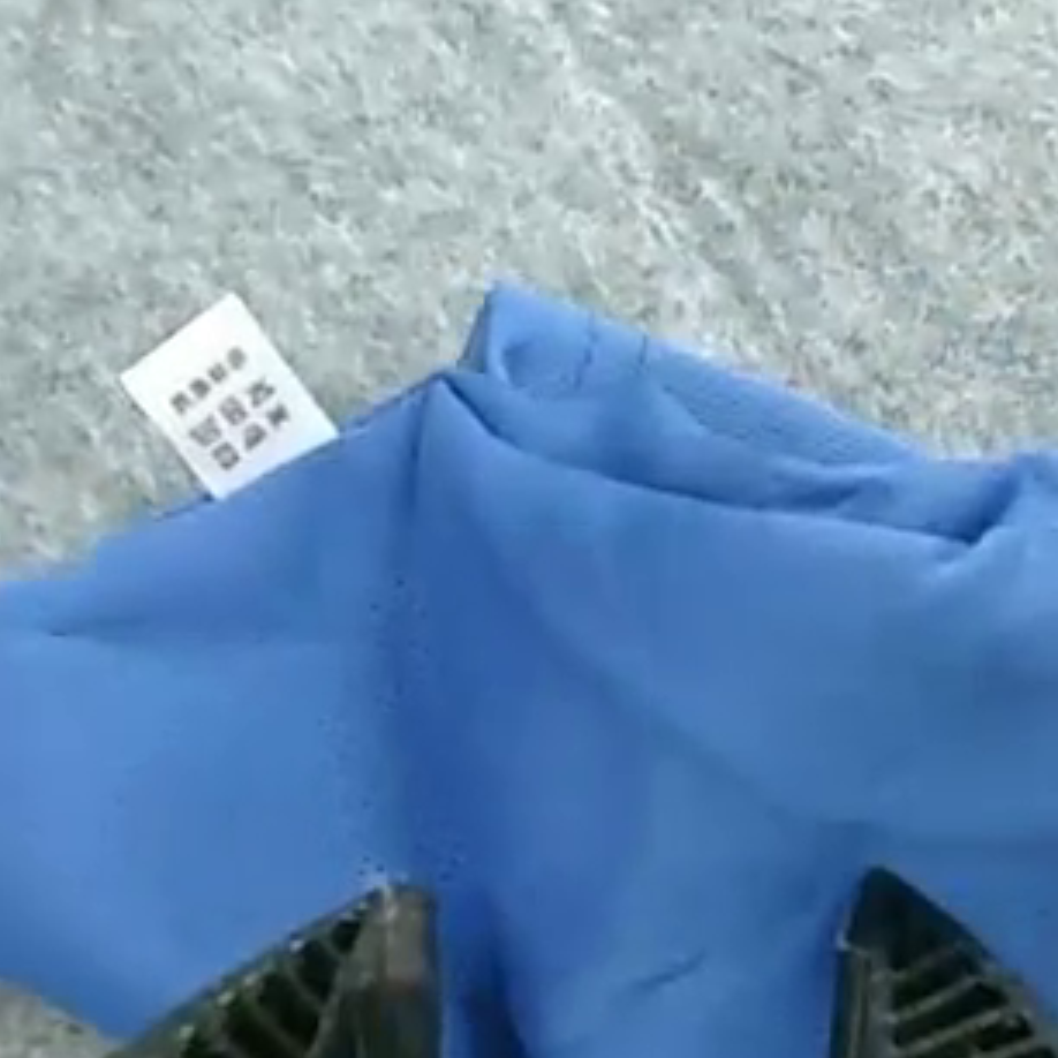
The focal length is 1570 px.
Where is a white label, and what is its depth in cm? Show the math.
Location: (233, 395)
Edges: (174, 445), (285, 362)
Apparent size = sqrt((285 - 174)^2 + (445 - 362)^2) = 139 px
Actual size: about 1.5 cm
Depth = focal length * actual size / apparent size = 1570 * 1.5 / 139 = 16.9 cm
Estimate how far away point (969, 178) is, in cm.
18.4
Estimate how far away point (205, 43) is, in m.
0.172
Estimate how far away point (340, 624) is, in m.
0.150
